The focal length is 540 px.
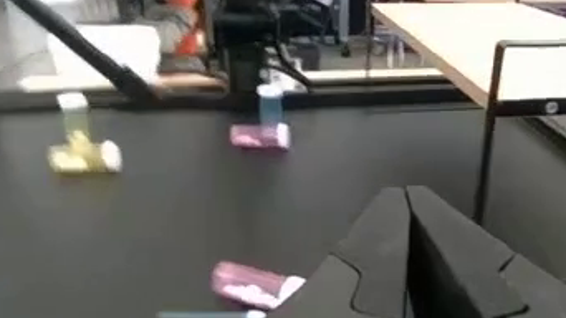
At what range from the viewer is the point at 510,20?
541mm

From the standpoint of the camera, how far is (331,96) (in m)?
0.747

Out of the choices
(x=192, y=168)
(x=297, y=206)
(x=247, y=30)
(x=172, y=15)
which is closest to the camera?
(x=297, y=206)

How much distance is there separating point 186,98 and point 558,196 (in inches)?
18.90

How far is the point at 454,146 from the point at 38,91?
560 millimetres

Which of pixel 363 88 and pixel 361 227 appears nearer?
pixel 361 227

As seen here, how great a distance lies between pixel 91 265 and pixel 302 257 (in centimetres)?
15.7

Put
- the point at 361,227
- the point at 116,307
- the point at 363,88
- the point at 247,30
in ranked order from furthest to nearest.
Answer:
1. the point at 363,88
2. the point at 247,30
3. the point at 116,307
4. the point at 361,227

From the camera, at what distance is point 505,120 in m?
0.683

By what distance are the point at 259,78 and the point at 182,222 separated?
31.2cm

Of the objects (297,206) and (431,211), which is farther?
(297,206)

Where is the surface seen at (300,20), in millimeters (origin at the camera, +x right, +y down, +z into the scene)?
(20, -156, 597)

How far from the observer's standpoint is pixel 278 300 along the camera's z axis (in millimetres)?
356

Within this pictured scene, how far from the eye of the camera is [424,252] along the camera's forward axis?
0.083 metres

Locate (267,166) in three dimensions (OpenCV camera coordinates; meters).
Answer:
(-0.015, 0.007, 0.576)

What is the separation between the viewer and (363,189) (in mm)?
521

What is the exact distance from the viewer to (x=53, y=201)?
1.714ft

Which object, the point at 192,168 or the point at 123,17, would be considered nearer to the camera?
the point at 192,168

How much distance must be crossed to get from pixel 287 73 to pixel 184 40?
8.313 feet

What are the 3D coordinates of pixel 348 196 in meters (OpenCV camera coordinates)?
(0.063, 0.035, 0.508)

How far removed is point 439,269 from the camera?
75 millimetres

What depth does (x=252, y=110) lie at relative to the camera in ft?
2.423

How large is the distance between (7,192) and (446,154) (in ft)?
1.464
